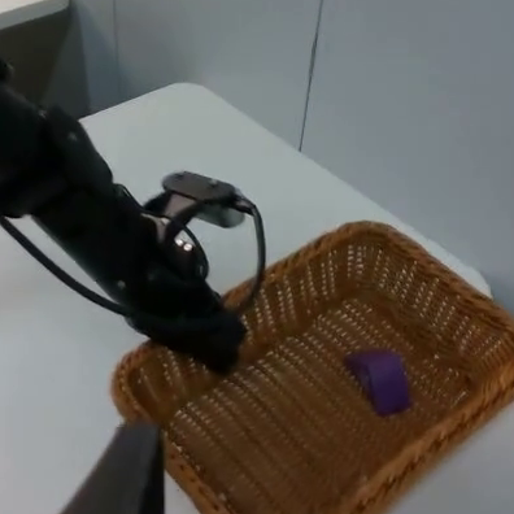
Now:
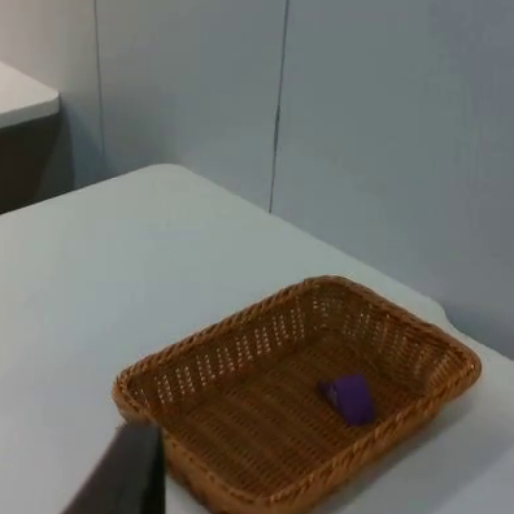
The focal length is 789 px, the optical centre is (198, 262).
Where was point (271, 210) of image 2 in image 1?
[301, 148]
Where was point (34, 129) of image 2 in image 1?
[43, 24]
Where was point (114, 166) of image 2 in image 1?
[131, 77]
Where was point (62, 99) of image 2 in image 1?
out of view
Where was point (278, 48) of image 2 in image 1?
out of view
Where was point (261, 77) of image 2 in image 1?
[298, 2]
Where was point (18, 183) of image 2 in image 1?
[28, 81]
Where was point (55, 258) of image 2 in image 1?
hidden
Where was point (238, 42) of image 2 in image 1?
out of view
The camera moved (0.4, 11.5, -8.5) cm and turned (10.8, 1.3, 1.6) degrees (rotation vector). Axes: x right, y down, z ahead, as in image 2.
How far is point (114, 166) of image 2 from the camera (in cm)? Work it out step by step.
Match in image 1: (131, 77)
Lens distortion: small
With the camera's turn undone = (131, 77) rotated by (-10.8, -1.3, -1.6) degrees = (112, 231)
Parallax in y = 231 - 166 = 65 px
Pixels from centre = 231 - 262 = -31 px
Depth = (focal length * move down - pixels from centre * move ahead) / parallax = (789 * 11.5 - (-31) * (-8.5)) / 65 = (9073.5 - 263.5) / 65 = 8810 / 65 = 135.5 cm
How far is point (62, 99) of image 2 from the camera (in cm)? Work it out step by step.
Match in image 1: out of view, so can't triangulate
Estimated depth ~ 140.1 cm
